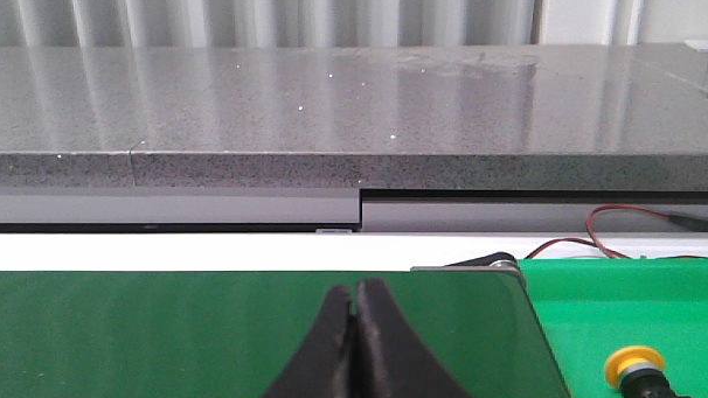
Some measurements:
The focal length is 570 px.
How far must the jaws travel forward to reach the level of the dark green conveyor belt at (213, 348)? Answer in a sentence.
Moving straight along its axis, the tool tip reaches the level of the dark green conveyor belt at (213, 348) after 17.8 centimetres.

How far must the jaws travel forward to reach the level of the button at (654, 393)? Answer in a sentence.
Moving straight along its axis, the tool tip reaches the level of the button at (654, 393) after 18.2 centimetres.

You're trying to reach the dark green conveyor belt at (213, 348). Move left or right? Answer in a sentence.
The dark green conveyor belt at (213, 348) is positioned to the gripper's left.

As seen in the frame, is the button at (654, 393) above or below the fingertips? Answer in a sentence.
The button at (654, 393) appears below the fingertips in the frame.

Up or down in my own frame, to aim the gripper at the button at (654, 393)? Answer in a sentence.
In the gripper's frame, pointing straight at the button at (654, 393) requires the gripper to move down.

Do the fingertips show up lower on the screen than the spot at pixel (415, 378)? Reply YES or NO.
NO.

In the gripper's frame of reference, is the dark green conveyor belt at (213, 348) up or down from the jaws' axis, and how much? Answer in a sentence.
In the gripper's own frame, the vertical correction needed to align with the dark green conveyor belt at (213, 348) is 14.3 centimetres down.

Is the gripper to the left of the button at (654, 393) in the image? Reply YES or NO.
YES

